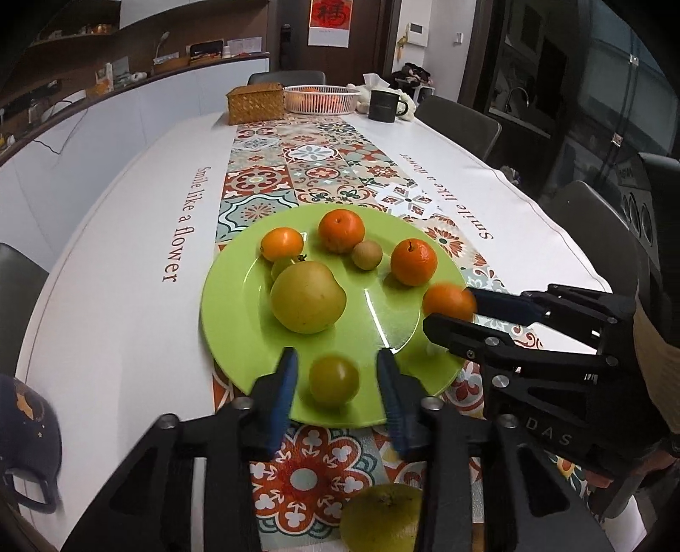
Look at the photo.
[request] Answer farther or closer: relative to the camera, which way must the green fruit near <334, 380> move to reach the green plate near <238, 297>?
[reply] Farther
[request] With respect to the picture, does the green plate near <238, 297> head down or up to reach the green fruit near <334, 380>?
[reply] Down
[request] Would you say the green fruit near <334, 380> is wider than 2 inches?
[reply] No
